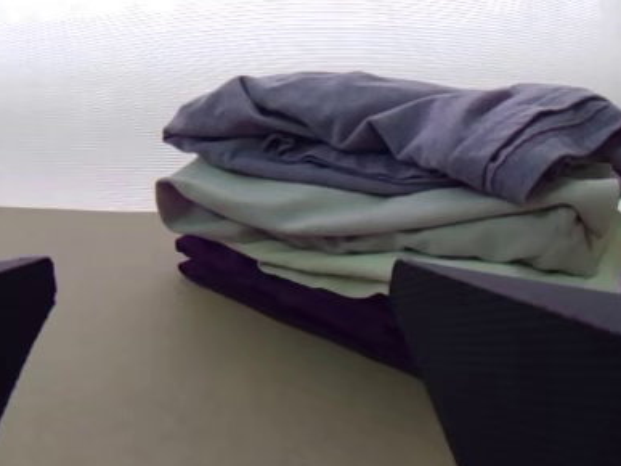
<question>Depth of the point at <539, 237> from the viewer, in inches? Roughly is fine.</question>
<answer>About 10 inches.</answer>
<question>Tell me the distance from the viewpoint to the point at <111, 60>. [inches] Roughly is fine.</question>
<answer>About 23 inches.</answer>
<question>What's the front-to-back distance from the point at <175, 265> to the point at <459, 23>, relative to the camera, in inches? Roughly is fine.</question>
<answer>About 5 inches.</answer>
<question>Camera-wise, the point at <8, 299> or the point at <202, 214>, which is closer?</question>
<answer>The point at <8, 299>.</answer>
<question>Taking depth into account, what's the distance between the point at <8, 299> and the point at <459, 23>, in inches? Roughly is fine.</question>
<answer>About 24 inches.</answer>
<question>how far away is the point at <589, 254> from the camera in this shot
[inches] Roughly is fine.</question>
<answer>About 10 inches.</answer>
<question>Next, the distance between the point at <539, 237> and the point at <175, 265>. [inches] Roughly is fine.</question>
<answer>About 12 inches.</answer>
